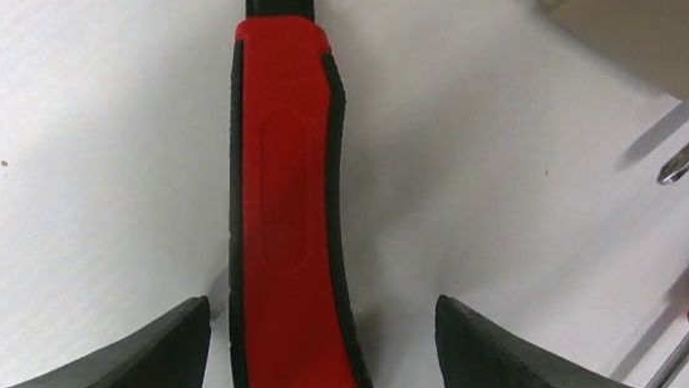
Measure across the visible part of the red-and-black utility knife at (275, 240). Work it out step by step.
Physical size ~ 2.9 cm
Edges: (228, 246), (340, 234)
Size in pixels = sqrt((340 - 228)**2 + (246 - 234)**2) = 113 px
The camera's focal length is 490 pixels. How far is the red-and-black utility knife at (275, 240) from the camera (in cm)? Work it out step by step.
Distance = focal length * physical size / size in pixels = 490 * 2.9 / 113 = 12.6 cm
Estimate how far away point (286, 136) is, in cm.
12.8
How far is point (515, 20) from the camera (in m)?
0.149
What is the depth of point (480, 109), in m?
0.150
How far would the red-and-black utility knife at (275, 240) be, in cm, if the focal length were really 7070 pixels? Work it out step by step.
Distance = focal length * physical size / size in pixels = 7070 * 2.9 / 113 = 181.4 cm
